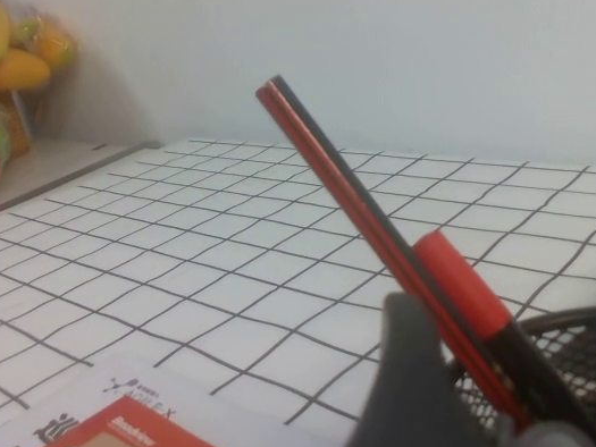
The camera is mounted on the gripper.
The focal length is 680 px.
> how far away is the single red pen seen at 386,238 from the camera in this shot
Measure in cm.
Around 15 cm.
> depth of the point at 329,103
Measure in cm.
Around 68 cm.
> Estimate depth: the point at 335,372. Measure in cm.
Around 34 cm.
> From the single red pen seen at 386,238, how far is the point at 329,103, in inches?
Around 21 in.
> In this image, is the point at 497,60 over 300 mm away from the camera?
Yes.
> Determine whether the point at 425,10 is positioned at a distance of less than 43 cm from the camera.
No.
